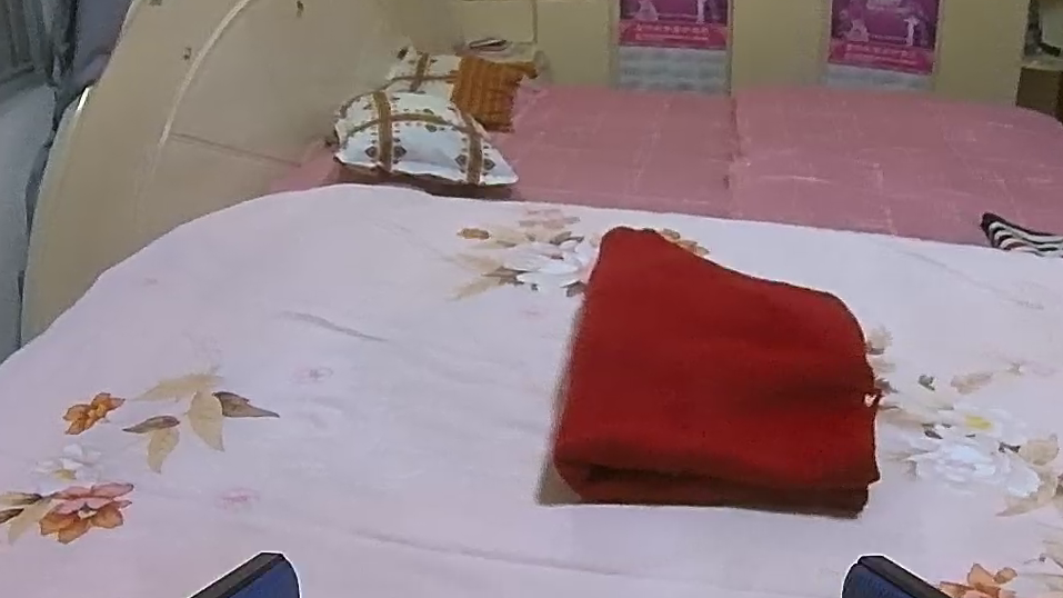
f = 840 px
Q1. To drop the red cloth at column 711, row 374 out of the shot soonest, which way should the camera pan, right or left?
A) right
B) left
A1. B) left

Q2. Would cropping away the left half of the photo leave the part of the pink cover at column 795, row 139 in it?
A) no
B) yes
A2. B) yes

Q3. After a horizontal flip of this frame, like a selfie preview, where would the cream headboard at column 218, row 83 appear: right or left?
A) left
B) right
A3. B) right

